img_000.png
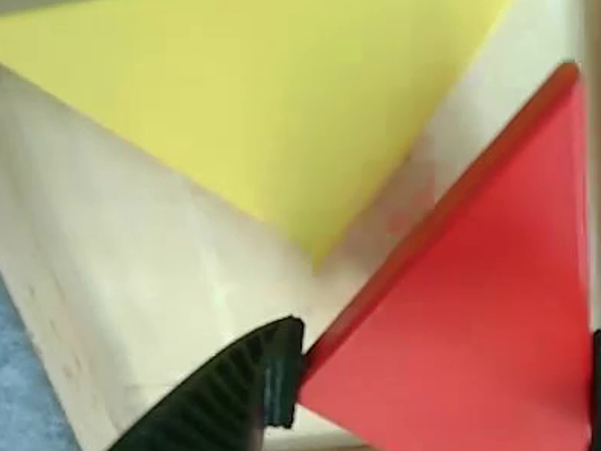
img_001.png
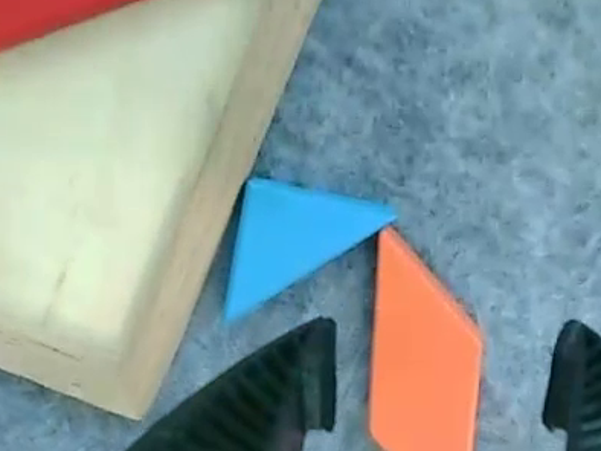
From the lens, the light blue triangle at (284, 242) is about 15 cm away.
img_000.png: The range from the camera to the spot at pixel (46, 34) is 11 cm.
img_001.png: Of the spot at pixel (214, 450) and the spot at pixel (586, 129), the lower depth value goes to the spot at pixel (214, 450).
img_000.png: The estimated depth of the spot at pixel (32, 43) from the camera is 11 cm.
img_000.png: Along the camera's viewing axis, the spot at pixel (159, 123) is 11 cm out.
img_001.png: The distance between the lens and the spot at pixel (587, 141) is 15 cm.
